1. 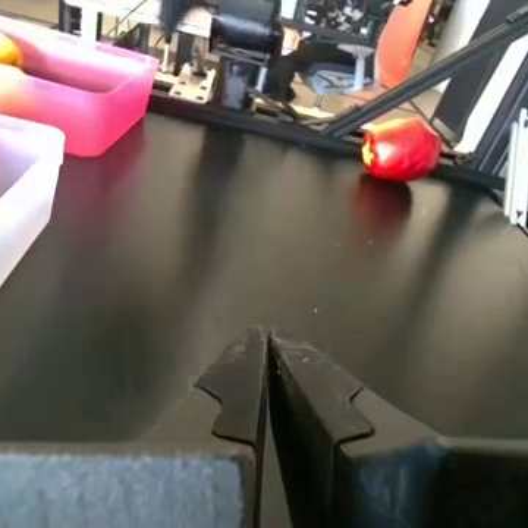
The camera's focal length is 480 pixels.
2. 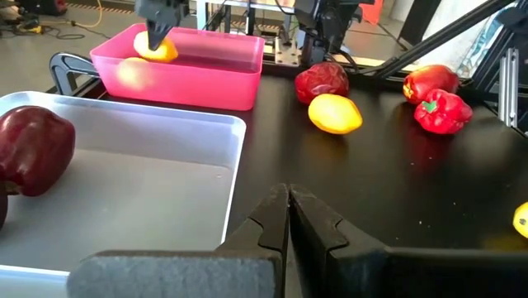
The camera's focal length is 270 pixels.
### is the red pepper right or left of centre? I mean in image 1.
right

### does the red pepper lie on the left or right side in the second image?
left

